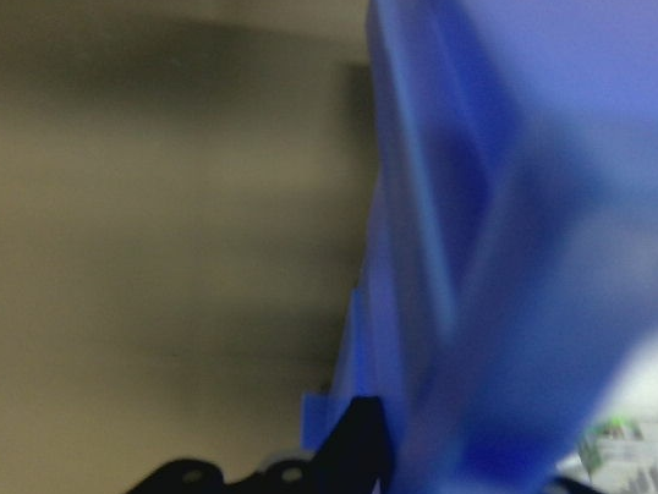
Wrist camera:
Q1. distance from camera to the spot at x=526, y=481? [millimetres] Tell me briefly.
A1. Approximately 88 mm.

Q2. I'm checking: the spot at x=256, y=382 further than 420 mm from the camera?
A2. no

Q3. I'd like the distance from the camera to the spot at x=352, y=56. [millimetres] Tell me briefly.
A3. About 238 mm from the camera.

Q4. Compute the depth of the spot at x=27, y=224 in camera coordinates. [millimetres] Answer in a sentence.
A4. I'd estimate 254 mm.

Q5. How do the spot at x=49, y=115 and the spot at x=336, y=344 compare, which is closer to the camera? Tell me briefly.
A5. The spot at x=49, y=115.

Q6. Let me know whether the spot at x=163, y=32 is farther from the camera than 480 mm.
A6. no

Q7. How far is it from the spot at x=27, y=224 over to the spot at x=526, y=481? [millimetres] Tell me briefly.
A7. Straight line: 240 mm.

